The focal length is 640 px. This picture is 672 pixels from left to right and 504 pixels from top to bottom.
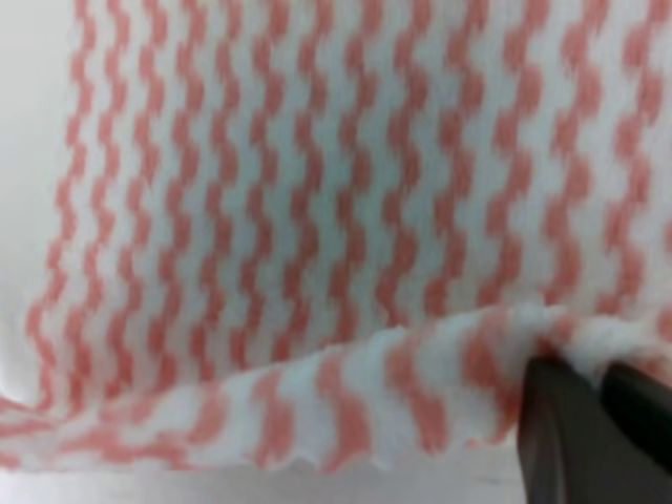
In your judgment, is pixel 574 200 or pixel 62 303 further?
pixel 62 303

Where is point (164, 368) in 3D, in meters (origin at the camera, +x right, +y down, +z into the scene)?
(-0.045, 0.027, 0.178)

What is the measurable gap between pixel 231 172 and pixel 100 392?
0.238ft

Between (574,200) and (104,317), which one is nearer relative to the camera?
(574,200)

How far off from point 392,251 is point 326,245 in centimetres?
1.8

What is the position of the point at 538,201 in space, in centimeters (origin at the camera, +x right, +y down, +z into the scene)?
(4.9, -1.6, 14.8)

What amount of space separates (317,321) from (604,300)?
2.67 inches

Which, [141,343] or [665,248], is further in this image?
[141,343]

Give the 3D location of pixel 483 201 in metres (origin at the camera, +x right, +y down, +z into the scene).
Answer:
(0.038, -0.017, 0.152)

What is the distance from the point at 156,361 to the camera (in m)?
0.179

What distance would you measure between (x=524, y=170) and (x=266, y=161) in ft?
0.216

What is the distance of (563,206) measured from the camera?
0.478 feet

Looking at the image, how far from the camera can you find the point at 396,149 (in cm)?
16.0

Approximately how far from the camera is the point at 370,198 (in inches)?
6.37

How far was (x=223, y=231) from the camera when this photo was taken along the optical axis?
0.174m

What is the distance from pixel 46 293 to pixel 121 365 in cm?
3.2

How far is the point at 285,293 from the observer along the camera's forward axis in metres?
0.169

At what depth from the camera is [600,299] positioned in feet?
0.466

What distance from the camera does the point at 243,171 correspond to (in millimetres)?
173

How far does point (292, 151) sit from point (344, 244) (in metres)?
0.028

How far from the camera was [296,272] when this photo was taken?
168 millimetres
